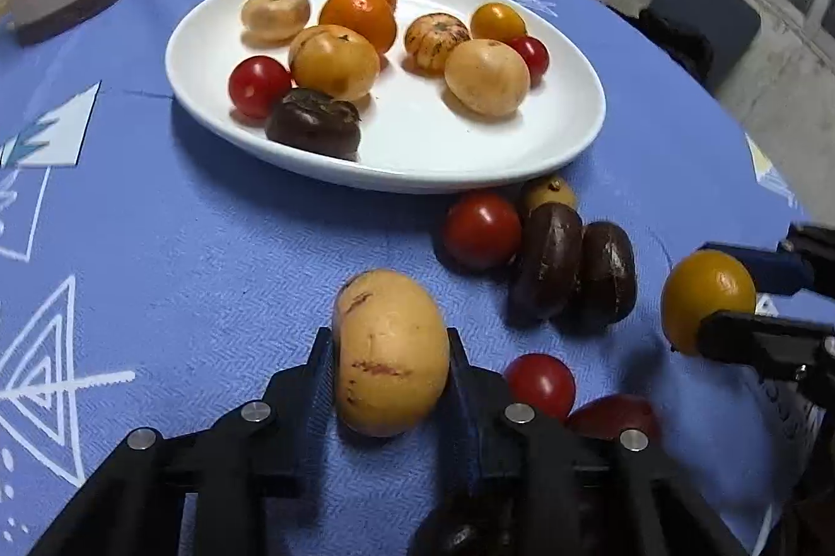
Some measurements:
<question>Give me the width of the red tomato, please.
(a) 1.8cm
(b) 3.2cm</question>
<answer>(b) 3.2cm</answer>
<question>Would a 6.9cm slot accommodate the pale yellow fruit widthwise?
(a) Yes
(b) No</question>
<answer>(a) Yes</answer>
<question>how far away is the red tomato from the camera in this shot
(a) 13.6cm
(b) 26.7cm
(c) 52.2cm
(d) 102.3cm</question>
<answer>(a) 13.6cm</answer>
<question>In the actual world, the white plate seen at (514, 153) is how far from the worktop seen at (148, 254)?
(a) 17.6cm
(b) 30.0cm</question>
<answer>(a) 17.6cm</answer>
